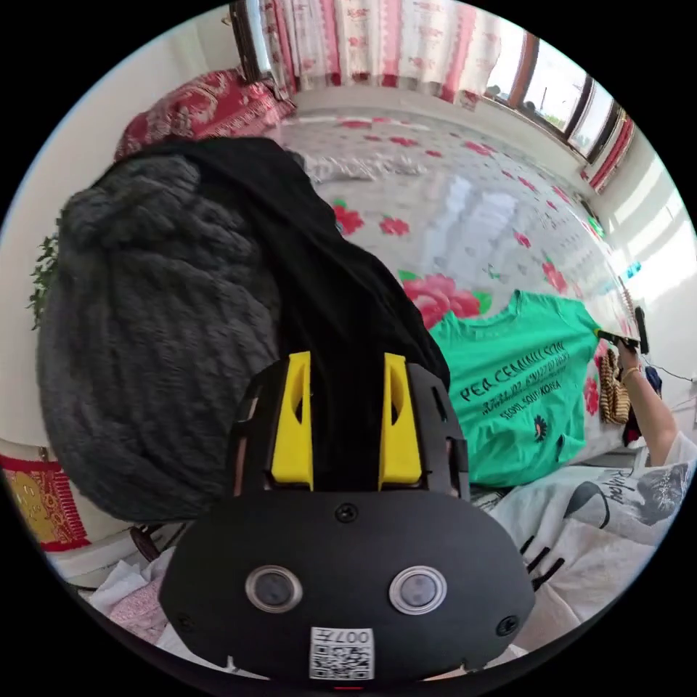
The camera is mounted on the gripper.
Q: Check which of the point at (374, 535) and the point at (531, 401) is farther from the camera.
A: point at (531, 401)
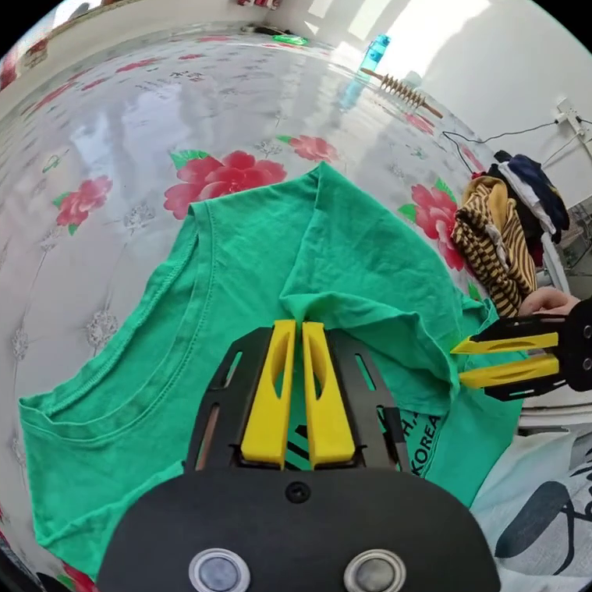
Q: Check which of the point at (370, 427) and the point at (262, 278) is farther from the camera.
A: point at (262, 278)
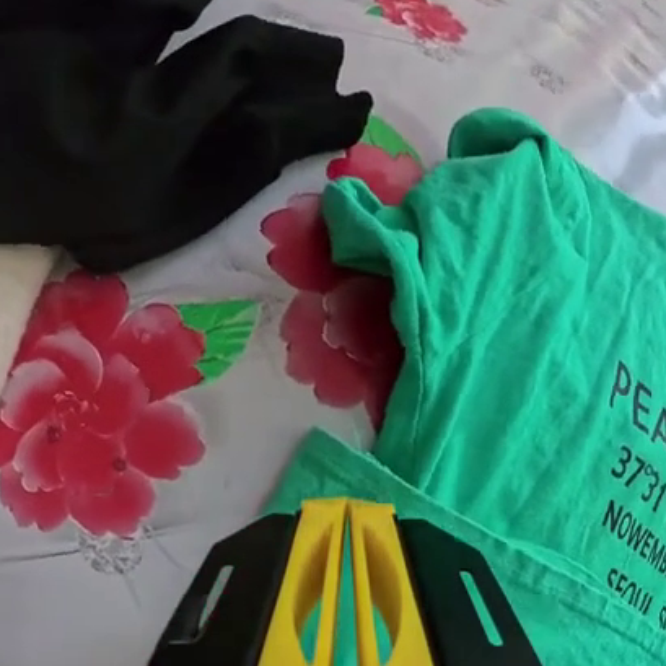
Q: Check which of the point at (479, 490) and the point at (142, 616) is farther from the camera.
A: point at (479, 490)
